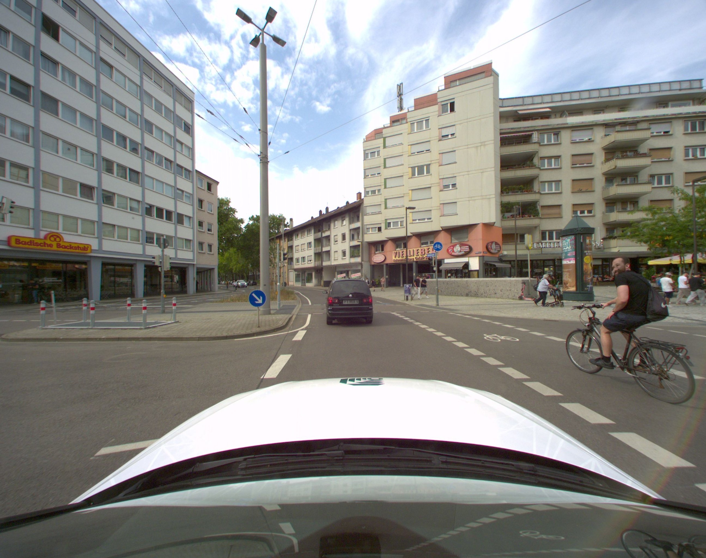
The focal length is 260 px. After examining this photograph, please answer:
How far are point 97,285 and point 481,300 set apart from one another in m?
31.0

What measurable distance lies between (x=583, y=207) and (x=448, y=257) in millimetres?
15737

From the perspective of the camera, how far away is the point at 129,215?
24.9 meters

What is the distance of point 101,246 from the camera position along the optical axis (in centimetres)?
2241

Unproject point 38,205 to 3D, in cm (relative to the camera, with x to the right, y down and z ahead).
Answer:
(-2229, -494, 1842)

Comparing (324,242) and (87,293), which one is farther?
(324,242)

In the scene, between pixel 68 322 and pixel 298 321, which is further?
pixel 68 322

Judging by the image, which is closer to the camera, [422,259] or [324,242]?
[422,259]

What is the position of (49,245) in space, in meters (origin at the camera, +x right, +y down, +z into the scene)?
(-21.97, -2.27, 18.81)

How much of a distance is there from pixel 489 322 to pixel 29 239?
93.5ft

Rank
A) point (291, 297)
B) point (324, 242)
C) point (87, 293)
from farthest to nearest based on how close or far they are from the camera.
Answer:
point (324, 242), point (87, 293), point (291, 297)

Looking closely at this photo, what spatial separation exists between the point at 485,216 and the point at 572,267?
12221mm

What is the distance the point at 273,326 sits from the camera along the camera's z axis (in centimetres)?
932

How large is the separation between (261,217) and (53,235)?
60.4ft

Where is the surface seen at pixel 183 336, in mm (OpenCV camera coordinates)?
(-5263, 1767, 7974)

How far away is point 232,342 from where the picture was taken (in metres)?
8.21

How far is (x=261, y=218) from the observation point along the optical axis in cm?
1274

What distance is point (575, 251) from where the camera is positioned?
16133mm

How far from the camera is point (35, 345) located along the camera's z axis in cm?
773

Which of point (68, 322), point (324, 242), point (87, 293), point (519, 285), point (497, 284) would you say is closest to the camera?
point (68, 322)

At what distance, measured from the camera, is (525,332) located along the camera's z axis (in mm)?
7838

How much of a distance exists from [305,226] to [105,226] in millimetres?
34444

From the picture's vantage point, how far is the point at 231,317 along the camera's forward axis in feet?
40.1
